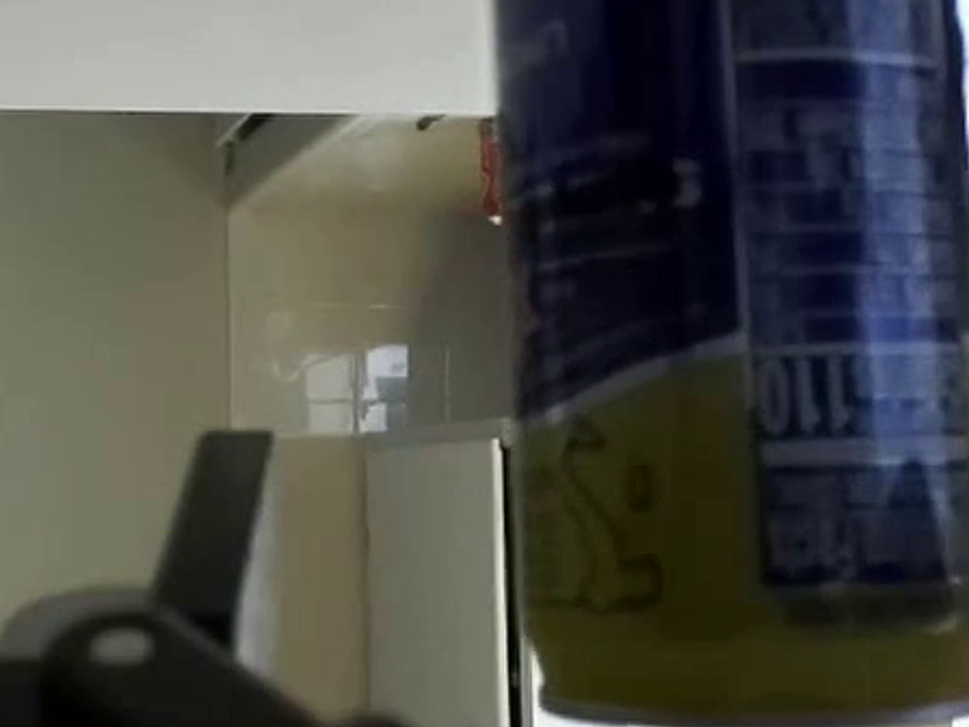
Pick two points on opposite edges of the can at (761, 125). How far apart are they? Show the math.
Actual size ≈ 5.3 cm
Edge pixels: (500, 138), (966, 116)
Apparent size = sqrt((966 - 500)^2 + (138 - 116)^2) = 467 px
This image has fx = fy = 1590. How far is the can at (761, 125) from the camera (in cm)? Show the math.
Depth = focal length * actual size / apparent size = 1590 * 5.3 / 467 = 18.0 cm
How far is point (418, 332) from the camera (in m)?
2.686
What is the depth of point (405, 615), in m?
2.339
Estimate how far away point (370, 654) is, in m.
2.536
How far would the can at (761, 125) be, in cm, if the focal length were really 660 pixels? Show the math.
Depth = focal length * actual size / apparent size = 660 * 5.3 / 467 = 7.5 cm
